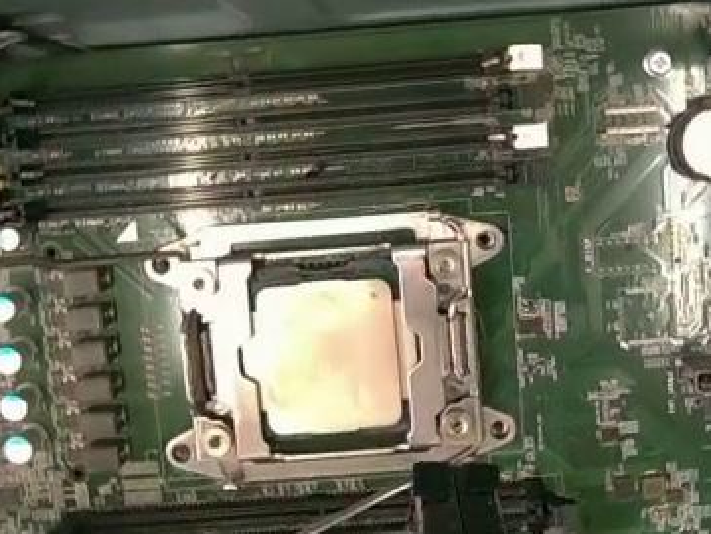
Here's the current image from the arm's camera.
Find the real distance, not the image one, between pixel <139, 273> and the thin metal lever at <352, 513>.
It comes to 3.7 in.
How far away does the cpu cover at <311, 248> sit from the point where this was shot?
Roughly 8.8 in.
how about the green board at <644, 307>, is it farther than 6 in from the camera
True or false?
True
Quick one: depth of the thin metal lever at <352, 513>?
The camera is 9.4 in from the thin metal lever at <352, 513>.
